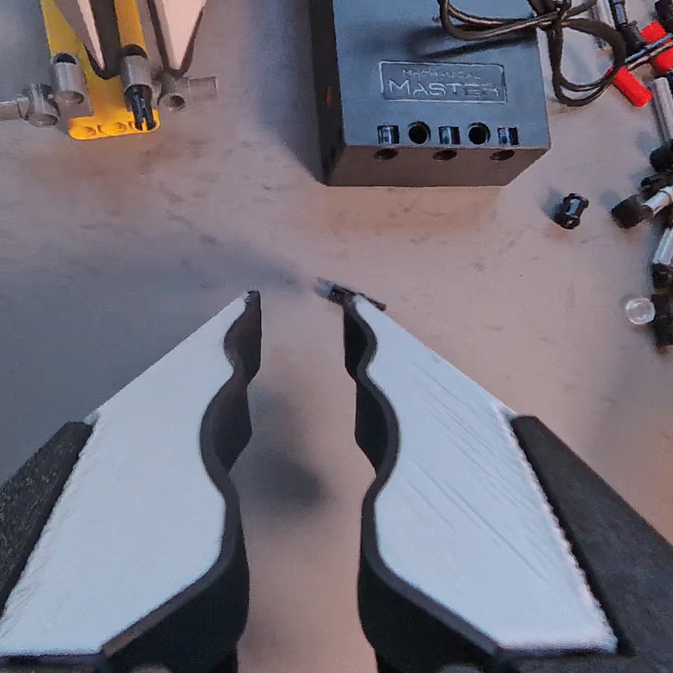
Tell me the distance between the camera and the spot at pixel <123, 216>. Measure in millimeters.
Answer: 158 millimetres.
Depth reading at the spot at pixel <668, 237>? Measure in millimeters.
Answer: 188 millimetres.
Which is the closer of the two, the spot at pixel <582, 385> or the spot at pixel <43, 483>?
Answer: The spot at pixel <43, 483>.
Give the depth of the spot at pixel <111, 318> relative to the camera. Measure in millimeters.
Answer: 153 millimetres.
Compute the depth of the spot at pixel <398, 43> in camera coordinates. Measure in millimeters.
Answer: 156 millimetres.
what depth is the spot at pixel <511, 187> at
Measure in millimeters.
Answer: 185 millimetres.
